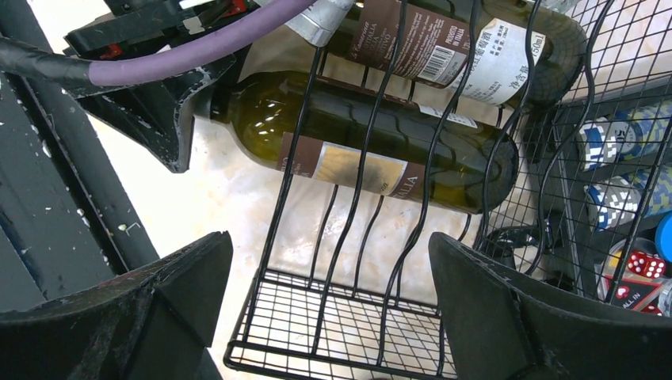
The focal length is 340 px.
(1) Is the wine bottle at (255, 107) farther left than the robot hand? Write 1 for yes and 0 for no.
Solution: 1
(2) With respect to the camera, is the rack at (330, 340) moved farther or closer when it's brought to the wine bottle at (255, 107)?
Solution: closer
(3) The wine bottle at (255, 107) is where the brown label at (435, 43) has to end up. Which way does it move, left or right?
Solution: left
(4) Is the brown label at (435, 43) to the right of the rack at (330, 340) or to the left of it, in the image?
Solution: right
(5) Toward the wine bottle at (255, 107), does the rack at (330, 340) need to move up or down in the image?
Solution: up
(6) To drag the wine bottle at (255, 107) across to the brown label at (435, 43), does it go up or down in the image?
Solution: up
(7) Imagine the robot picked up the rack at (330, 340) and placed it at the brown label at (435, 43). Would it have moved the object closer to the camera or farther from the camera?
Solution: closer
